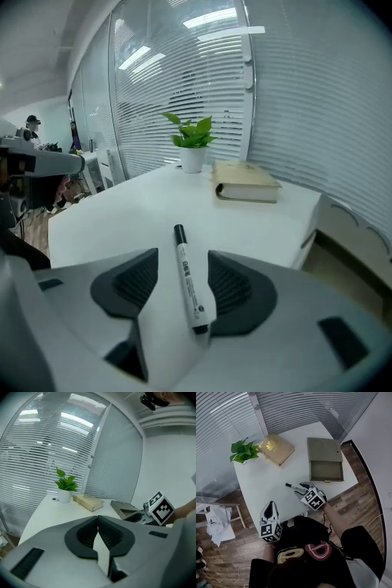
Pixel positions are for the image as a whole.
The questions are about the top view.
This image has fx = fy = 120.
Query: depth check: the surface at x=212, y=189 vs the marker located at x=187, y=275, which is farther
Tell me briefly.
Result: The surface at x=212, y=189, by depth.
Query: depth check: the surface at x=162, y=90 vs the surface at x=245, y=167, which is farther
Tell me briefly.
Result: The surface at x=162, y=90, by depth.
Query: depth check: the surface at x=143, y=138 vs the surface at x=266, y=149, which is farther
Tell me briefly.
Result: The surface at x=143, y=138, by depth.
